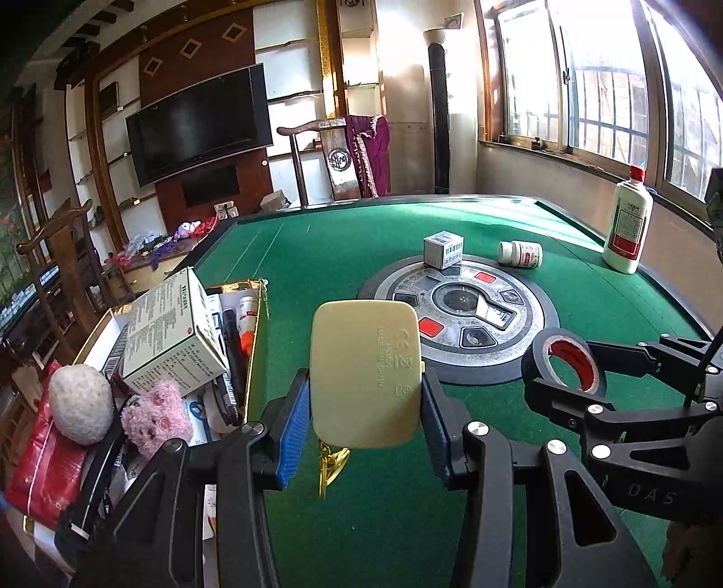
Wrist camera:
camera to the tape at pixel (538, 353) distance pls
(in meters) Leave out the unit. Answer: 0.13
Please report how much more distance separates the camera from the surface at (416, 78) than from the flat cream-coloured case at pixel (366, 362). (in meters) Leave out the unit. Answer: 1.43
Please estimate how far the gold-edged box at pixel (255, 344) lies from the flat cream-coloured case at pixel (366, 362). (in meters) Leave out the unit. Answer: 0.13
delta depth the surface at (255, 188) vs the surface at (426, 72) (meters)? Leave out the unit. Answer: 0.56
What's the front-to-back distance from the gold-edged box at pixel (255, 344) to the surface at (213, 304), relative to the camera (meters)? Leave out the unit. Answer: 0.06
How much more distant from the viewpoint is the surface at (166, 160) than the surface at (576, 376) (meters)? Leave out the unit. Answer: 1.34
